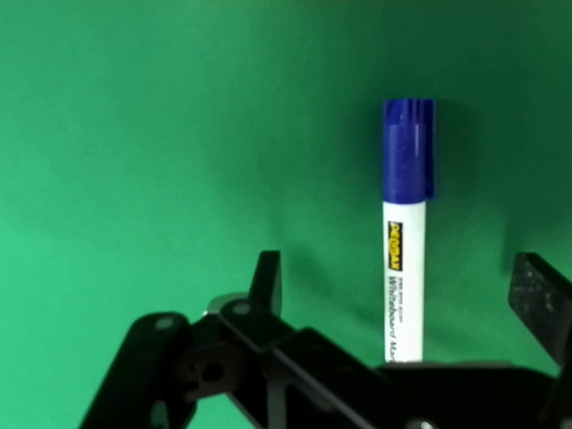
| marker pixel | [404, 232] |
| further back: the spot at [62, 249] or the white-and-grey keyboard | Can't see any white-and-grey keyboard |
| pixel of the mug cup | No mug cup in view |
